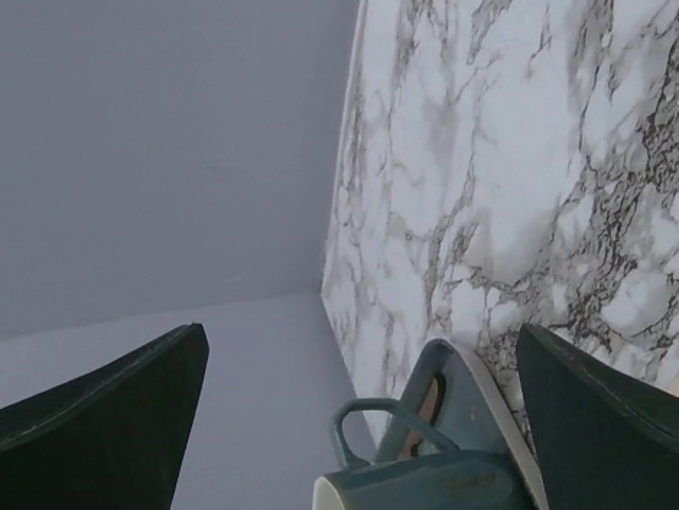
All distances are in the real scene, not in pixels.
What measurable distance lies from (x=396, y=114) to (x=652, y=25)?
243mm

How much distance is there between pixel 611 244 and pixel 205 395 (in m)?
0.504

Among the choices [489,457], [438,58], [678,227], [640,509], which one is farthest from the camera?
[438,58]

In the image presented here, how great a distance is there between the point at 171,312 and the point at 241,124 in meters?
0.272

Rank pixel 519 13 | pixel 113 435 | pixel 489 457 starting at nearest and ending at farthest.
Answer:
pixel 113 435
pixel 519 13
pixel 489 457

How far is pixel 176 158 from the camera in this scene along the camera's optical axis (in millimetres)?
540

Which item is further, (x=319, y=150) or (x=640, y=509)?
(x=319, y=150)

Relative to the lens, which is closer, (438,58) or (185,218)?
(438,58)

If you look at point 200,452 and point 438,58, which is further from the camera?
point 200,452

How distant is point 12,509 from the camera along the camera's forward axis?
0.076 m

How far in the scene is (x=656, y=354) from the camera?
0.715ft

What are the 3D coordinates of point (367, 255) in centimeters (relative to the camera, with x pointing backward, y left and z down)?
(-53.4, -2.7, 0.0)

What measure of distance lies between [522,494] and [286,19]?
0.397 m

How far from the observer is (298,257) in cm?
69.6

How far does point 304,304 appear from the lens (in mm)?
736

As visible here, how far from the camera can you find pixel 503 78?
11.65 inches

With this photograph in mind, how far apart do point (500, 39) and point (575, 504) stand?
25.4cm

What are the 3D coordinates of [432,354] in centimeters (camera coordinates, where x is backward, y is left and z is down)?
(-38.4, -6.4, 6.8)

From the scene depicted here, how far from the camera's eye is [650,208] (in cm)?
21.3

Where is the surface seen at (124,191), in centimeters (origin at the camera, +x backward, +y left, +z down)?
(-54.6, 20.0, -5.9)

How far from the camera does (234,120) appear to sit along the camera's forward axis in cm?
53.0

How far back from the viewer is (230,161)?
56.1 cm

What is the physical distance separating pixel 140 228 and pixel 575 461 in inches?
21.46
